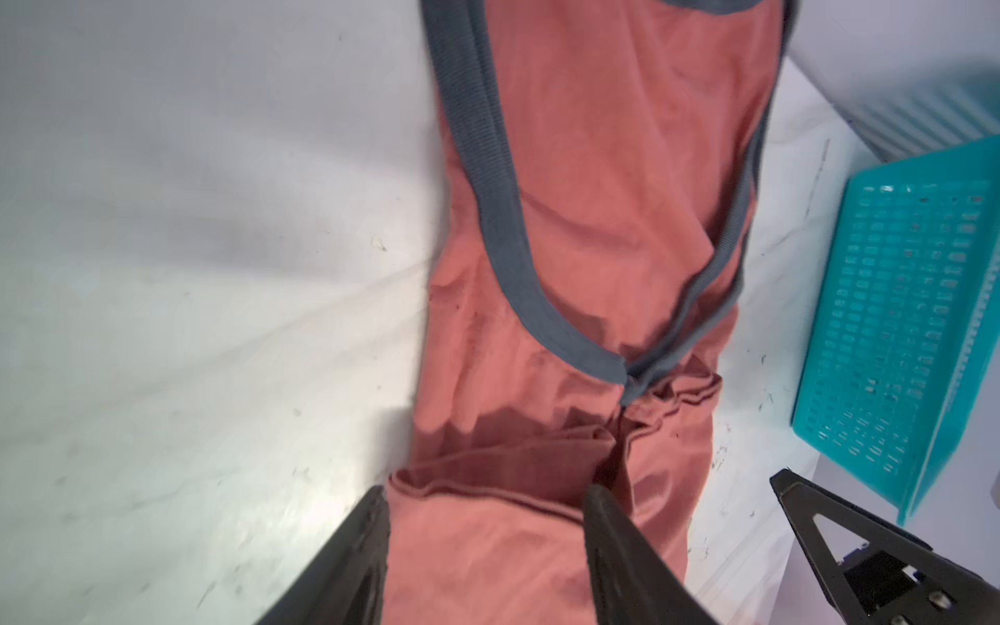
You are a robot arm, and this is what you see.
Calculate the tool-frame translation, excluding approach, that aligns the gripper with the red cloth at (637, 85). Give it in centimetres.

Right 6.8 centimetres; up 10.2 centimetres.

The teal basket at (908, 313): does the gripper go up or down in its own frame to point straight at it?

Down.

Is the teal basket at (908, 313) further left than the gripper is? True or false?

False.

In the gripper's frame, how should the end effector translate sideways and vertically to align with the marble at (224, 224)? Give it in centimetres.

Left 8.9 centimetres; up 5.9 centimetres.

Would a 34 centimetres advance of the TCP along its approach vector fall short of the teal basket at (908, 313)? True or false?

False.

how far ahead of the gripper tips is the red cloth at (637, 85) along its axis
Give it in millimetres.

Roughly 132 millimetres.

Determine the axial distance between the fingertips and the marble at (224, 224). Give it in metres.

Roughly 0.053 metres.

